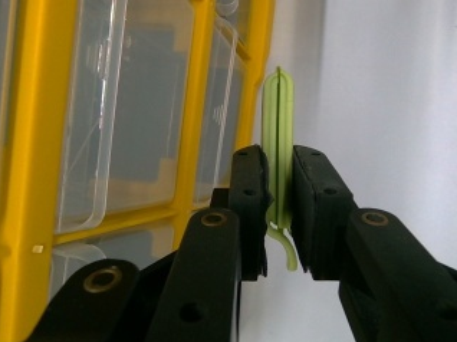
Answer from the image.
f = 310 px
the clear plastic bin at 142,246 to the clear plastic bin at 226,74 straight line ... 12.2 centimetres
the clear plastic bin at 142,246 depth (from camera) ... 15.9 centimetres
